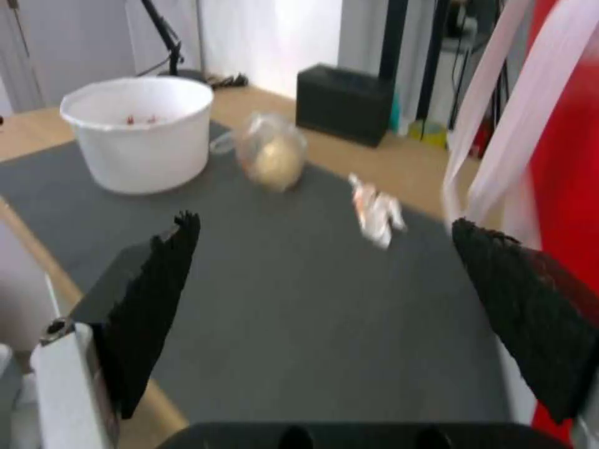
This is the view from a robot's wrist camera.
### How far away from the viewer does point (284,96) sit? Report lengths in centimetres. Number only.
93.3

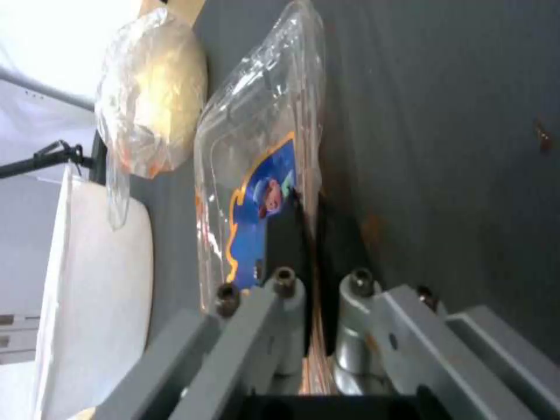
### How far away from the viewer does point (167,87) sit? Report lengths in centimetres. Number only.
24.8

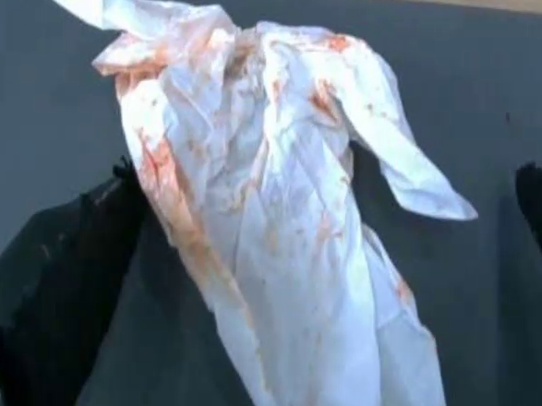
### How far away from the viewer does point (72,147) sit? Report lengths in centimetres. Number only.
13.5

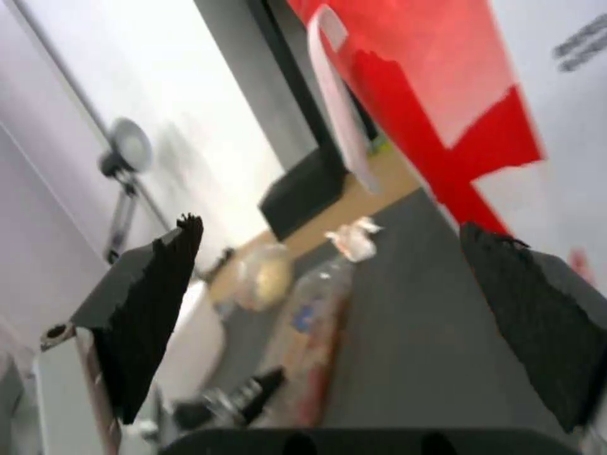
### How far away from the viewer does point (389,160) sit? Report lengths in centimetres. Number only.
69.9

